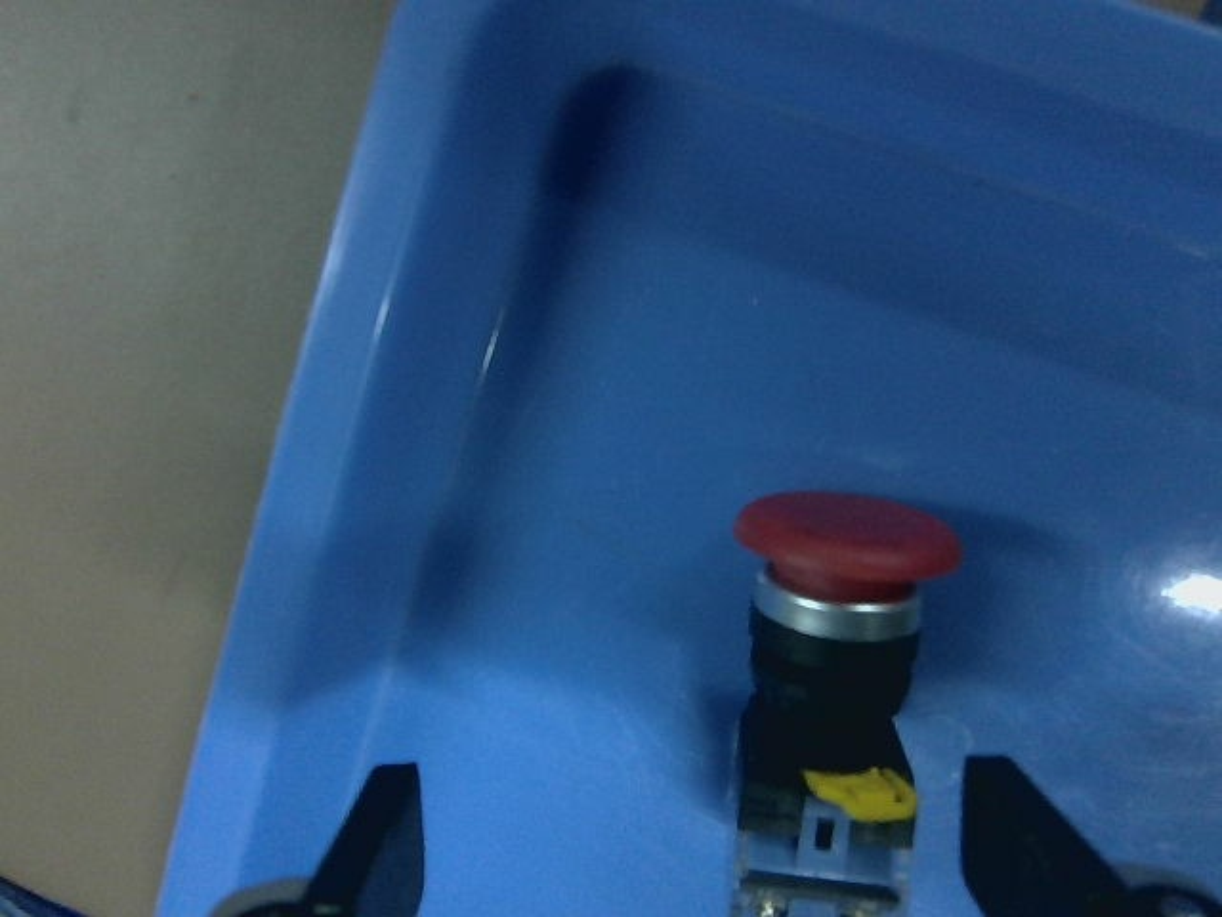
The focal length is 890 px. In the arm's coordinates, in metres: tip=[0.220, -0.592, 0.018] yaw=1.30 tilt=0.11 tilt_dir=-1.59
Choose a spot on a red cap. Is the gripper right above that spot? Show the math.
Red cap: at (833, 545)
Where the gripper would land: (689, 718)
Error right in the image: about 0.025 m
Error up in the image: about 0.045 m
Image right, in the arm's axes = (cos(yaw), sin(yaw)) = (cos(1.30), sin(1.30)) = (0.267, 0.964)
Image up, in the arm's axes = (-sin(yaw), cos(yaw)) = (-0.964, 0.267)
Move = error right * image right + error up * image up = 0.025 * (0.267, 0.964) + 0.045 * (-0.964, 0.267) = (-0.037, 0.036) m
Target = tip + move = (0.220, -0.592) + (-0.037, 0.036) = (0.183, -0.556) m
Distance to move = sqrt((-0.037)^2 + 0.036^2) = 0.052 m
Lined up (within 0.02 m)? 0.052 >= 0.02, so no
